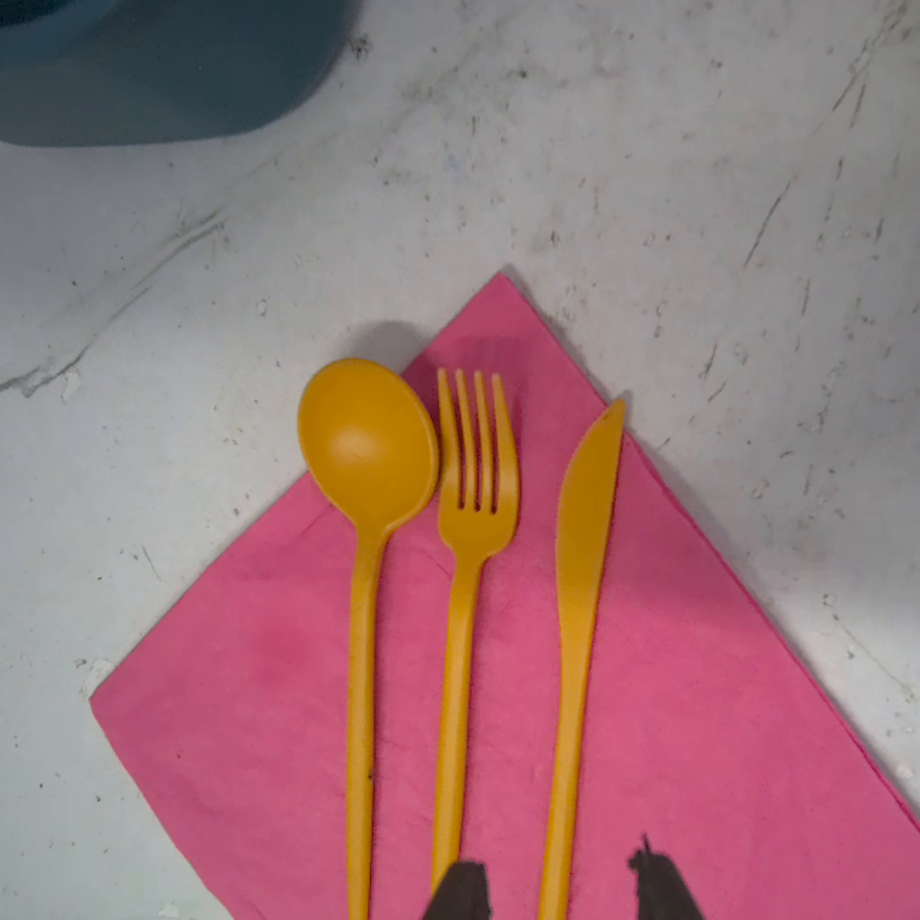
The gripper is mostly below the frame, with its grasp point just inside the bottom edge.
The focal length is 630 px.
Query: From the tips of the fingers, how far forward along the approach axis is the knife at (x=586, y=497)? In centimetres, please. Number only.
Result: 9.2
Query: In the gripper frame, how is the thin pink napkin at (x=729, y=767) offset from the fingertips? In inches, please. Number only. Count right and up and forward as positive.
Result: (1.9, -1.6, 2.4)
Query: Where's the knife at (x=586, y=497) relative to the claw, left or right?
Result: right
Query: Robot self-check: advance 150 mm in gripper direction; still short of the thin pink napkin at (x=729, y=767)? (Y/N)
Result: N
